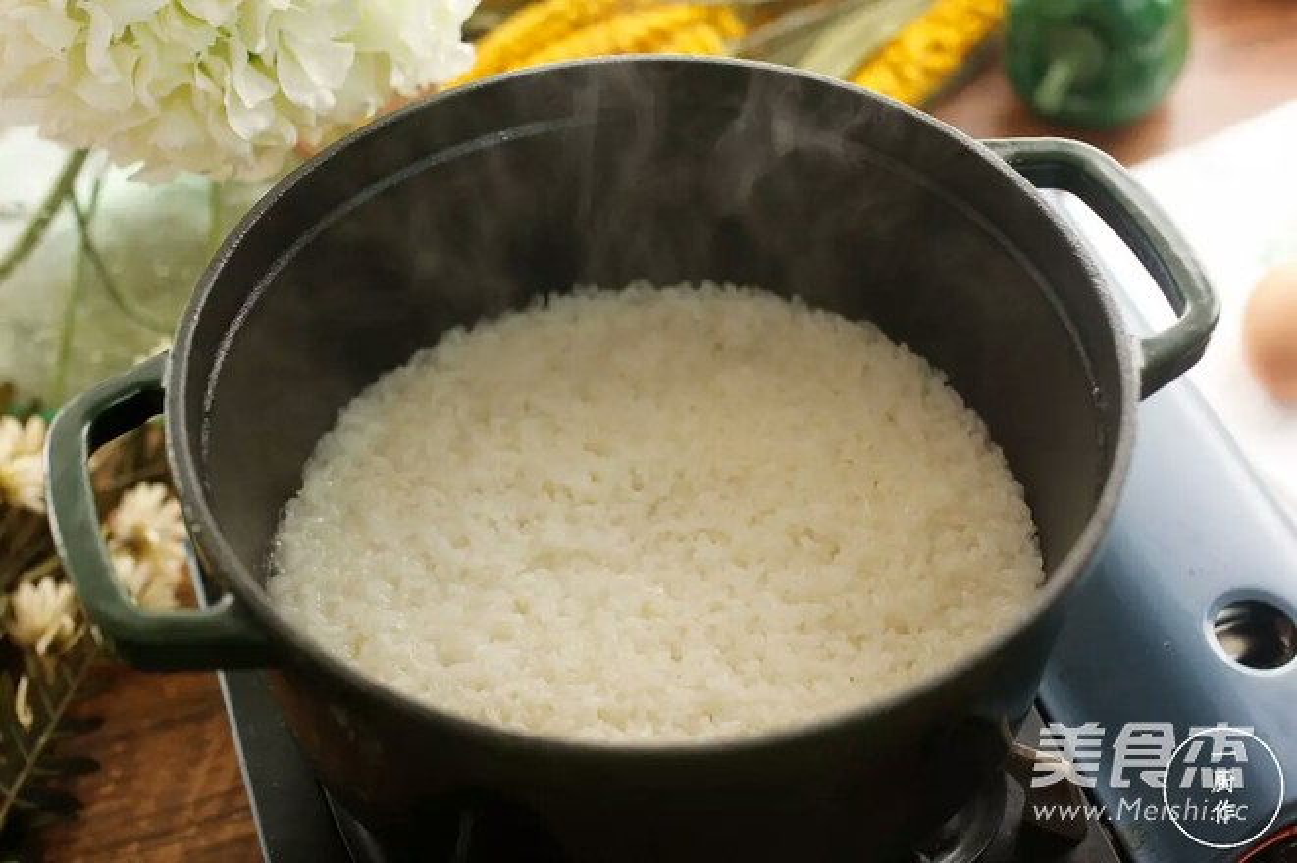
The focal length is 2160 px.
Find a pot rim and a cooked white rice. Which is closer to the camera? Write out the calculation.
Pot rim: at (668, 746), depth ≈ 47.4 cm
Cooked white rice: at (658, 520), depth ≈ 64.7 cm
Comparison: 47.4 < 64.7
Closer to the camera: pot rim
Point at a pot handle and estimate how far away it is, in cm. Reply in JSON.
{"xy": [93, 558], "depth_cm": 52.1}
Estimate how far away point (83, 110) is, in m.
0.612
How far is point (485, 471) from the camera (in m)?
0.667
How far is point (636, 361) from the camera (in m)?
0.702
